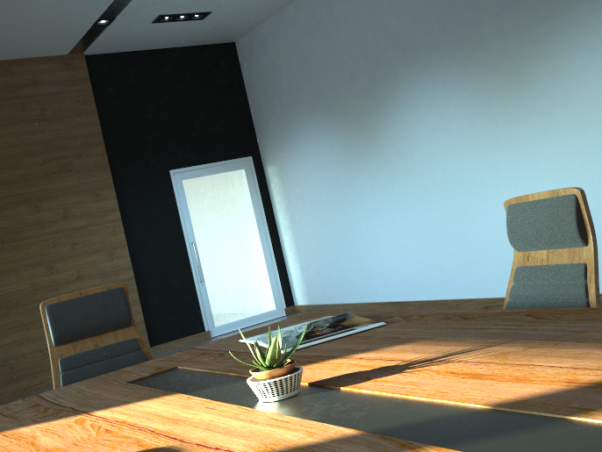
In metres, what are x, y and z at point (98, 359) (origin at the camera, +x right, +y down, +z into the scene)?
(-0.89, 0.59, 3.37)

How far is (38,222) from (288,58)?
3.53 meters

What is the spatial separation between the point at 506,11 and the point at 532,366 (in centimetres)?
543

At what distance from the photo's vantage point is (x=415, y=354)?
212 cm

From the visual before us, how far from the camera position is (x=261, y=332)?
3.23m

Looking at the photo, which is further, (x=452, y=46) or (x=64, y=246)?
(x=64, y=246)

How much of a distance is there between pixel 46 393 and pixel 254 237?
7.41 m

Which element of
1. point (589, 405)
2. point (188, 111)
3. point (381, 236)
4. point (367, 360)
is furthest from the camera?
point (188, 111)

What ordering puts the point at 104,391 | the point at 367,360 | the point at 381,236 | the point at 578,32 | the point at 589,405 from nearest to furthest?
the point at 589,405 → the point at 367,360 → the point at 104,391 → the point at 578,32 → the point at 381,236

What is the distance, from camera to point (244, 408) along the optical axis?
1.91 meters

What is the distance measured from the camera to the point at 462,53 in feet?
23.2

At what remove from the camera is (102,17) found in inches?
314

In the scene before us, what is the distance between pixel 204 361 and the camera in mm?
2791

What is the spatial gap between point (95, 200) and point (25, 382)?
219 centimetres

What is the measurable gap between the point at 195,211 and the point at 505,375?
27.3 feet

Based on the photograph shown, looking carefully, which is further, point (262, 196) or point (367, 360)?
point (262, 196)

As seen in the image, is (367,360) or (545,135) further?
(545,135)

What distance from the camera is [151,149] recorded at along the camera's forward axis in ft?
31.4

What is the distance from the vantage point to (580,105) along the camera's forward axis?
20.3ft

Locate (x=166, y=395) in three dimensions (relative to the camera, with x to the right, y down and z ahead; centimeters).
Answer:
(-40, 50, 230)

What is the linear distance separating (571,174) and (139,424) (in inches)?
204

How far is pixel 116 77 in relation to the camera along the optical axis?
9.44m

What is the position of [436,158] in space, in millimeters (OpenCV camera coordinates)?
(1312, -656, 7618)
